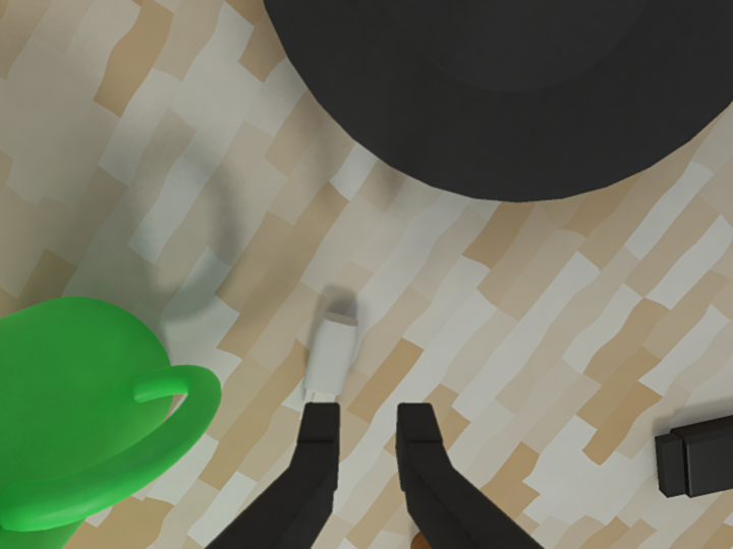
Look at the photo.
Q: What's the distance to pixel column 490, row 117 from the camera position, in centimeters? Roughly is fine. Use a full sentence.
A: The range from the camera to pixel column 490, row 117 is 14 cm.
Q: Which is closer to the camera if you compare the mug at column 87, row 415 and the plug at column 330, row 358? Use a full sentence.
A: From the camera's viewpoint, the closer of the mug at column 87, row 415 and the plug at column 330, row 358 is the mug.
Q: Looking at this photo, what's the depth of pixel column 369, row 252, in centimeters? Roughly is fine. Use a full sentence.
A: Looking through the camera, pixel column 369, row 252 is about 16 cm away.
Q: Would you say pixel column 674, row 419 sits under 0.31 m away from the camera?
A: Yes.
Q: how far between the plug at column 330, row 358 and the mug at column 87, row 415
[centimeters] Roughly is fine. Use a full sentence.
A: As the crow flies, the plug at column 330, row 358 to the mug at column 87, row 415 is 8 cm.
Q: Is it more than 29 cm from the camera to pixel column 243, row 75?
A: No.
